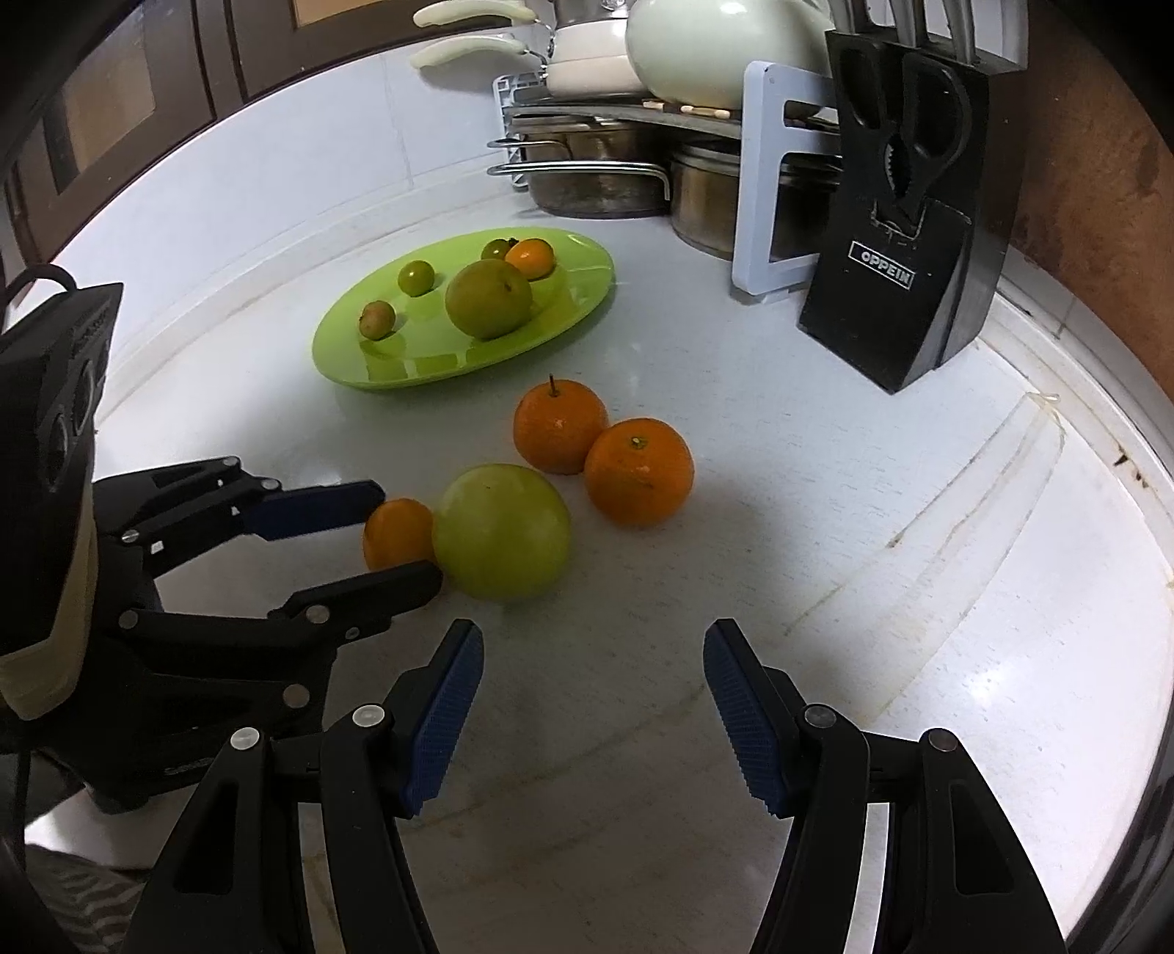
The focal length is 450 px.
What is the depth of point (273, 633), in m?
0.09
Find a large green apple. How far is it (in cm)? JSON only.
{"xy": [499, 521], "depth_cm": 13.6}
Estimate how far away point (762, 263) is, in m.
0.24
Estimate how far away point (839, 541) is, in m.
0.17
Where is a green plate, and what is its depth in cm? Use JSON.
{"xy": [430, 349], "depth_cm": 25.7}
